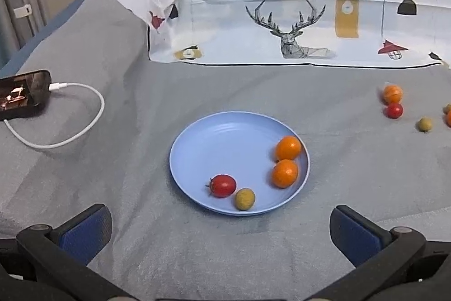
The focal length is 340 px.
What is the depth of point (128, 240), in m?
0.39
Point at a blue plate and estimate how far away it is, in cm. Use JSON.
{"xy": [233, 143], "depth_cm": 51.5}
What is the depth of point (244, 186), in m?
0.45
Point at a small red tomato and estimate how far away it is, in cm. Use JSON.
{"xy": [221, 186], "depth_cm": 43.1}
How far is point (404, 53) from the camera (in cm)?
71.3
